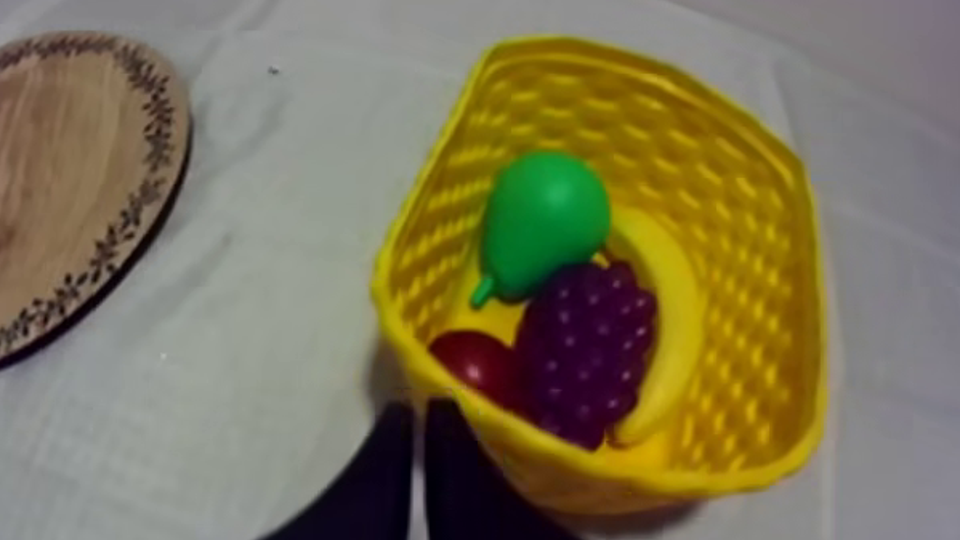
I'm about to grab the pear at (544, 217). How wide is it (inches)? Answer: 2.4 inches
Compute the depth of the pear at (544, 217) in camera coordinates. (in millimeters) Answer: 290 millimeters
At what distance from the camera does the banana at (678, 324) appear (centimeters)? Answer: 30.5 centimeters
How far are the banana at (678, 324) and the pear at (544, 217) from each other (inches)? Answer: 3.6 inches
